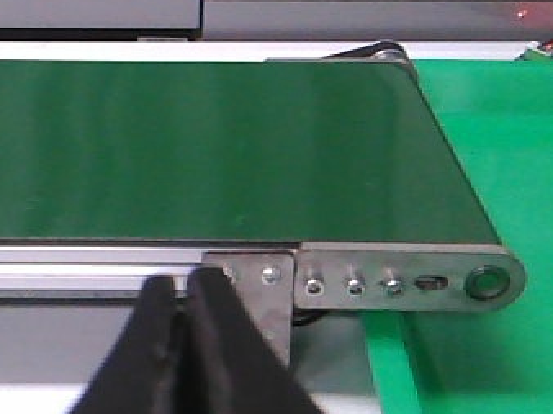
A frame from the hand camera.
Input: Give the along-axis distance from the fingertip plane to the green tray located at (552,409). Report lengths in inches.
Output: 5.8 in or so.
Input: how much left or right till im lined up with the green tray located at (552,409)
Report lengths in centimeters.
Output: That's 13.9 cm right.
